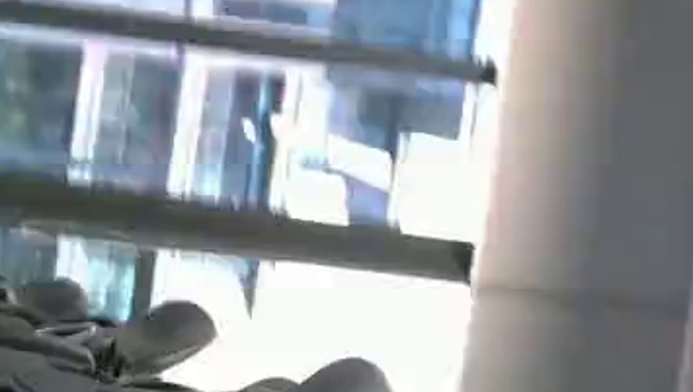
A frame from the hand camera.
Query: How far away from the viewer does the point at 649,223 sit, in cm? Tell me briefly.
Result: 298 centimetres or so.
Query: Give me the depth of the point at 4,125. Report lengths in cm. Tell me briefly.
Result: Approximately 280 centimetres.
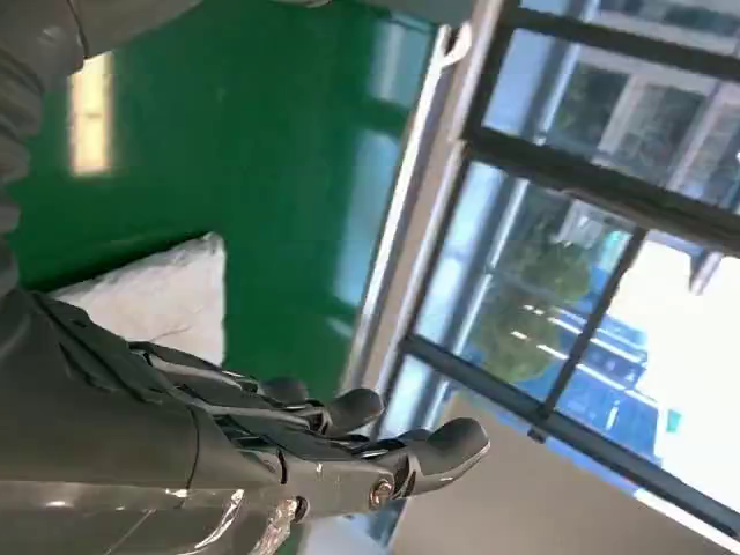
Query: How far away from the viewer does the point at 707,149 sit, in cm? Tell me briefly.
Result: 235 centimetres or so.
Query: Give me the depth of the point at 476,378. Report lengths in cm. Tell me briefly.
Result: Approximately 332 centimetres.
